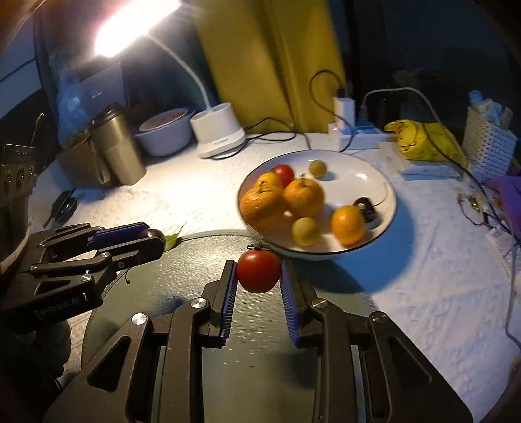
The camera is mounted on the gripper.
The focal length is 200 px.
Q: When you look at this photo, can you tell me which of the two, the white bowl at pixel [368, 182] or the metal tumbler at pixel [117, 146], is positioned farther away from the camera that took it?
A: The metal tumbler.
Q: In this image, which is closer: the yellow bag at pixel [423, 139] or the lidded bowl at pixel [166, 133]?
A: The yellow bag.
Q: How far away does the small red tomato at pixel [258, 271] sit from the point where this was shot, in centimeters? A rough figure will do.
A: ~11 cm.
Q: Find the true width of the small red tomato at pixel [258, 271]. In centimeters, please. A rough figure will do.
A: ~3 cm.
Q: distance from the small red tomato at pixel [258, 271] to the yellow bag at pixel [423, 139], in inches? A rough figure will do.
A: ~11 in.
